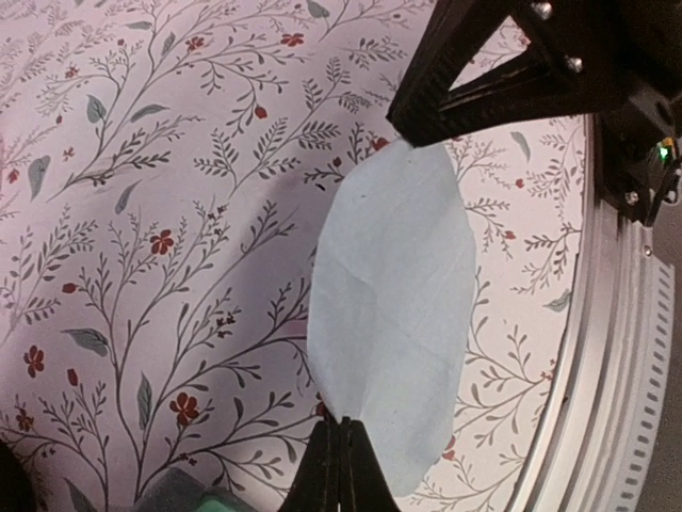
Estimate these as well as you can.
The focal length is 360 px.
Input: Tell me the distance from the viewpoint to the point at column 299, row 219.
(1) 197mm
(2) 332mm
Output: 1
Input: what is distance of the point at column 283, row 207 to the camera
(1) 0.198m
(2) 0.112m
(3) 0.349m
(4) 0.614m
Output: 1
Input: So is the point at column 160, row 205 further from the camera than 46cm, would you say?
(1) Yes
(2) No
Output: 2
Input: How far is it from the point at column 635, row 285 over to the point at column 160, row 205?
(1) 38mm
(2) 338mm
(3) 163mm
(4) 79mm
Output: 2
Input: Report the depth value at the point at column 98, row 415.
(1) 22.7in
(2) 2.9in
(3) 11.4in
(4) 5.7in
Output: 4
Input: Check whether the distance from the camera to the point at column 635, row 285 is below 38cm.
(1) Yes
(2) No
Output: 1
